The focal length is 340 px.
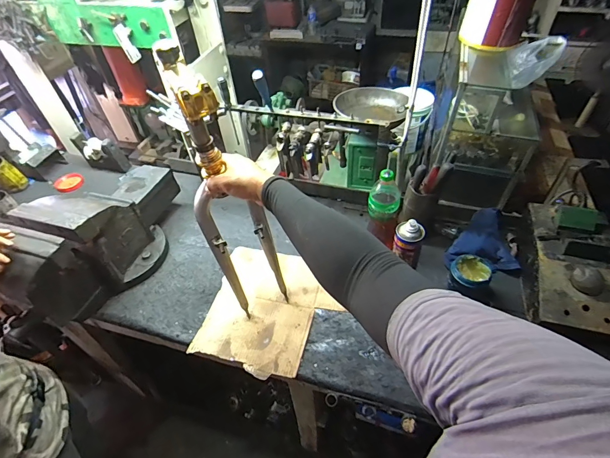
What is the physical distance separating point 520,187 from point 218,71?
1196 mm

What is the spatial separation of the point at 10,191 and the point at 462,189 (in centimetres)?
160.8

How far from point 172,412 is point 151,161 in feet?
3.659

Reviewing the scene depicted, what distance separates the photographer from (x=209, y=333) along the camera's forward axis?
33.77 inches

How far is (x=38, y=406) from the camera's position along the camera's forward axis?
0.719m

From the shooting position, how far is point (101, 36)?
1138 mm

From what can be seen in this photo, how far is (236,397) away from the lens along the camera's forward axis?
52.40 inches

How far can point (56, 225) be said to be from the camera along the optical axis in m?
0.761

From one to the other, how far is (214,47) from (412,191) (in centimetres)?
98.7

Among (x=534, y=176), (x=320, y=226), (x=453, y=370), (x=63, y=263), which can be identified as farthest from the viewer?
(x=534, y=176)

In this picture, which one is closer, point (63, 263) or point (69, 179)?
point (63, 263)

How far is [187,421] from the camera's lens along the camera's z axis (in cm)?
146.2

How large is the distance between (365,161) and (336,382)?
70.1 cm

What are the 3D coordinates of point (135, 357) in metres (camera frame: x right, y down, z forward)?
(-0.737, 0.563, 1.518)

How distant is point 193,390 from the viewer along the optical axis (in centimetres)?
145.9

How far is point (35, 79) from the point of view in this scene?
1.356m

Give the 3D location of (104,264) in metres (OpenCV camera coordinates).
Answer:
(-0.512, 0.090, 0.889)

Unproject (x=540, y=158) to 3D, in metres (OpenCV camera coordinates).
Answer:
(0.824, -0.246, 1.181)

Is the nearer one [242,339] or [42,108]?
[242,339]

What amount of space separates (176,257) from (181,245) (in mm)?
52

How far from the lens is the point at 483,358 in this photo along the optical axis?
25.1 cm

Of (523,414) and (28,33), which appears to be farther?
(28,33)

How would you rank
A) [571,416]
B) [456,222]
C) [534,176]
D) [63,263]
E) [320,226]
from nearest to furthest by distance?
[571,416], [320,226], [63,263], [456,222], [534,176]
